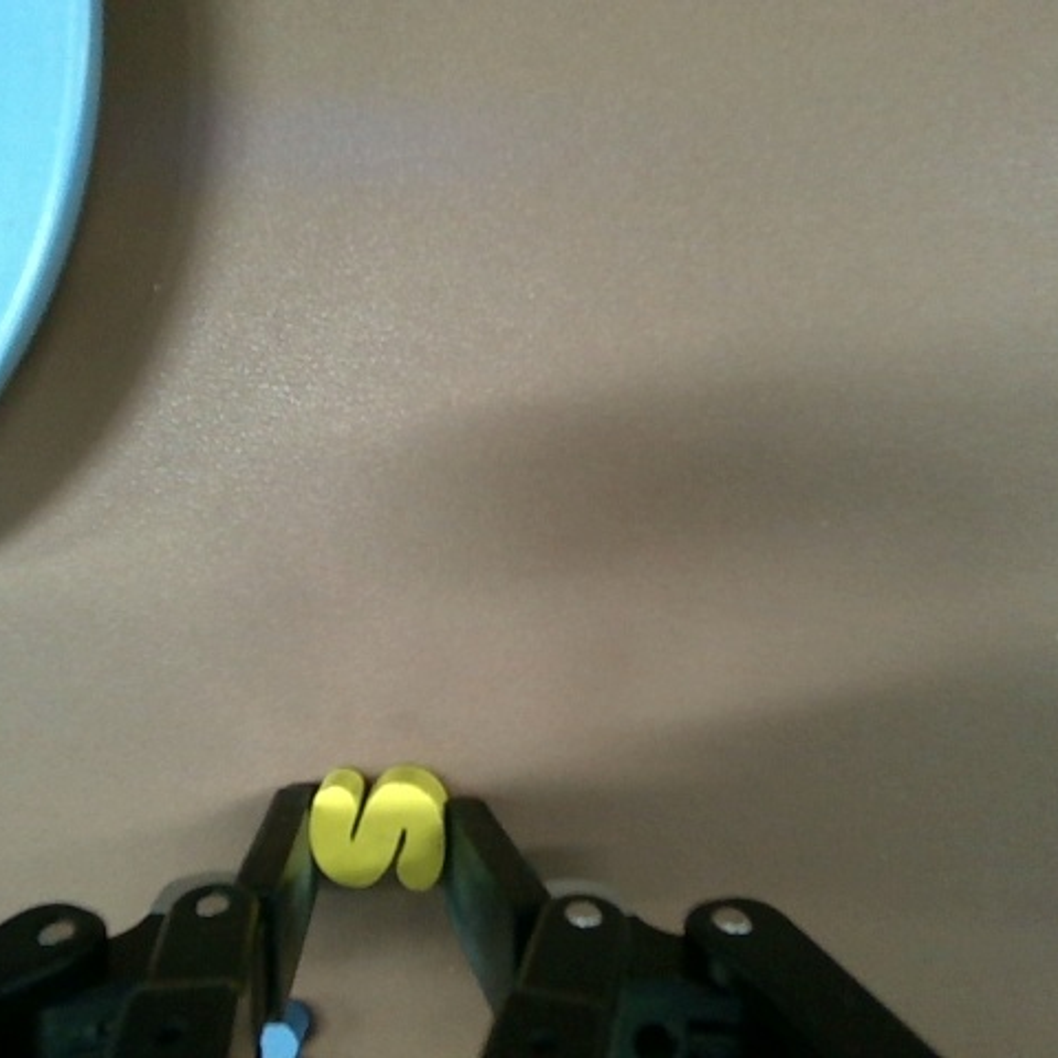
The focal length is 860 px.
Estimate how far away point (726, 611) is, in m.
0.144
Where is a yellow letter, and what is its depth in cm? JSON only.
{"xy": [358, 843], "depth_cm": 14.5}
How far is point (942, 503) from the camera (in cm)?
13.7
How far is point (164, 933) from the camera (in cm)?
11.2
